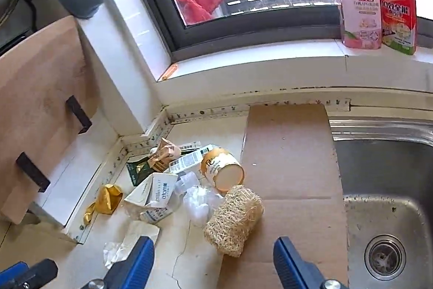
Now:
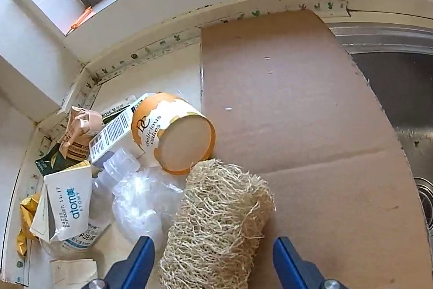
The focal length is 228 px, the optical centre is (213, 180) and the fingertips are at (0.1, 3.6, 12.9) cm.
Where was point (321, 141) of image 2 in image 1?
[298, 188]
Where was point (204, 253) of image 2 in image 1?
[228, 220]
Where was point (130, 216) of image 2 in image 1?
[194, 204]
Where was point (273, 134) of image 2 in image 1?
[275, 180]
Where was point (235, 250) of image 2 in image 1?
[242, 222]
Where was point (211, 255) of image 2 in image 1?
[231, 221]
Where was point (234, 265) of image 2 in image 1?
[240, 229]
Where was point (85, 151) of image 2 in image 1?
[164, 167]
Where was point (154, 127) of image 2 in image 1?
[216, 165]
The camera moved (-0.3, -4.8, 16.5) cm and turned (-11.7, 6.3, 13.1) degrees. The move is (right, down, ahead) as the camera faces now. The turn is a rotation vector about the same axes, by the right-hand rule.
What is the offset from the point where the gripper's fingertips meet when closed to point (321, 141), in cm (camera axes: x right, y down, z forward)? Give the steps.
Match in image 1: (298, 188)
Lens distortion: too large to triangulate
Estimated depth ≈ 16.0 cm
Right of the camera ≈ 8.4 cm
Down from the camera ≈ -3.0 cm
Offset = (right, down, depth) - fingertips = (8.4, -3.0, 16.0) - (0.1, 3.6, 12.9) = (8.3, -6.6, 3.1) cm
Would closing now pinch that exact spot? no
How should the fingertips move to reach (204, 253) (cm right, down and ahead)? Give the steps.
Match in image 1: (228, 220)
Lens distortion: small
Without the rotation = (228, 220) rotated by (11.7, -6.3, -13.1) degrees = (206, 172)
Shift in y = 172 - 253 = -81 px
Pixels from centre = 172 - 180 = -8 px
Depth = (focal length × move down - pixels from centre × move ahead) / shift = (228 × (-4.8) - (-8) × 16.5) / (-81) = (-1094.4 - (-132)) / (-81) = -962.4 / (-81) = 11.9 cm
Right of the camera = (x - centre x) × depth / focal length = (204 - 213) × 11.9 / 228 = -0.5 cm
Down from the camera = (y - centre y) × depth / focal length = (253 - 180) × 11.9 / 228 = 3.8 cm
Offset = (right, down, depth) - fingertips = (-0.5, 3.8, 11.9) - (0.1, 3.6, 12.9) = (-0.6, 0.2, -1.0) cm
Would closing now pinch that exact spot? yes
